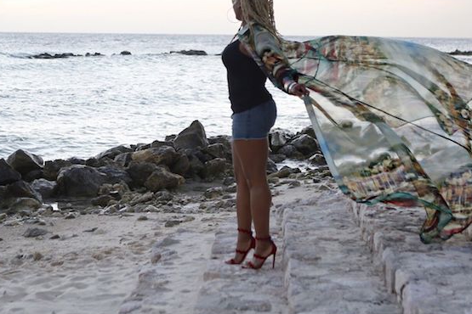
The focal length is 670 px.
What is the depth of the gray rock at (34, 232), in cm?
857.0
